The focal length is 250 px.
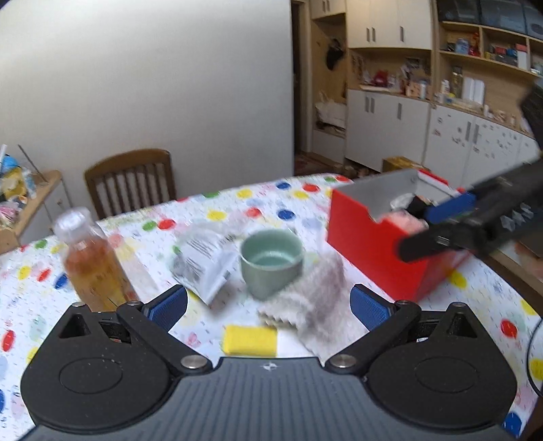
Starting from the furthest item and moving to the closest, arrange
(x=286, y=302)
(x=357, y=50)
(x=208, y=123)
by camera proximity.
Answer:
(x=357, y=50)
(x=208, y=123)
(x=286, y=302)

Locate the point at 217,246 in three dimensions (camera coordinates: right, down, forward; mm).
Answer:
(-68, 27, 330)

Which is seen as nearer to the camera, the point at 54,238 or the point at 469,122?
the point at 54,238

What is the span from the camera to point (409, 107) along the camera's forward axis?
1.787 metres

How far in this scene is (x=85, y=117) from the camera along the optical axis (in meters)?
0.859

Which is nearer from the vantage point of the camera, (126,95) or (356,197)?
(356,197)

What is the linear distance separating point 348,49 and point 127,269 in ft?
9.196

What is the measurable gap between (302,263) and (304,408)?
0.944ft

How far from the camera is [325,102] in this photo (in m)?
2.897

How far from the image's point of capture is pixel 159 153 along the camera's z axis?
3.422 ft

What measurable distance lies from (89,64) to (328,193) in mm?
1156

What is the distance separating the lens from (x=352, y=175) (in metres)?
2.637

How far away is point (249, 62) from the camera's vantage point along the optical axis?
3.656ft

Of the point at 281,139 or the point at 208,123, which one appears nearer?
the point at 208,123

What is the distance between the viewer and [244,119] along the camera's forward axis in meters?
1.262

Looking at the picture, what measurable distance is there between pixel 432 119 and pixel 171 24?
76.93 inches

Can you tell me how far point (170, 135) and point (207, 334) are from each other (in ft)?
3.542

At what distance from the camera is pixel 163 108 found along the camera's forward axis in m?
1.038

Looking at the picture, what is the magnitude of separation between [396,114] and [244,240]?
2228 millimetres

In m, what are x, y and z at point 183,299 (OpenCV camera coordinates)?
(-0.046, 0.040, 0.128)

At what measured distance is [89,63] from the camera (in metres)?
0.743

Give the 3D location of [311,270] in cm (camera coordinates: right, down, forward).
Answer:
(5.3, 5.7, 31.6)

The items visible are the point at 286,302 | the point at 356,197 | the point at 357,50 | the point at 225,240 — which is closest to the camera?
the point at 286,302
